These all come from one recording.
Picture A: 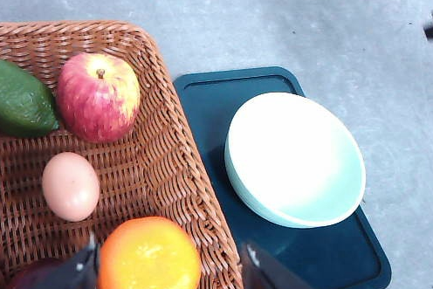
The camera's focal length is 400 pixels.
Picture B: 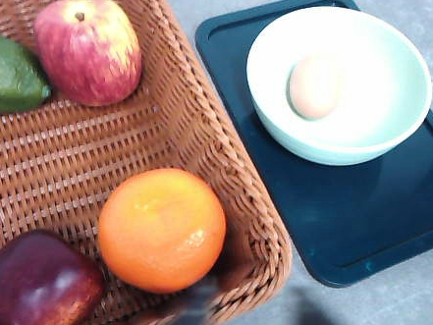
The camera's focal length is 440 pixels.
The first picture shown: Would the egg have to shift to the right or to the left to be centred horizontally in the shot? right
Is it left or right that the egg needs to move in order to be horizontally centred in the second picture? left
